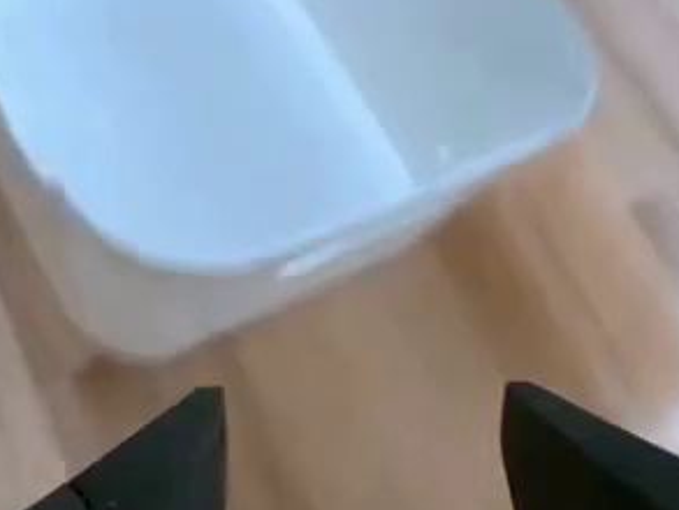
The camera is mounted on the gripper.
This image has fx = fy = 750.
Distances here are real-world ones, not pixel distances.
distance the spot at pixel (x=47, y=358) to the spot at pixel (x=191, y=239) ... 0.054 metres.
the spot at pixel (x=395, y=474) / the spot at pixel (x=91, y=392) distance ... 0.087 metres.
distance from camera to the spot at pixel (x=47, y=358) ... 0.192 metres.
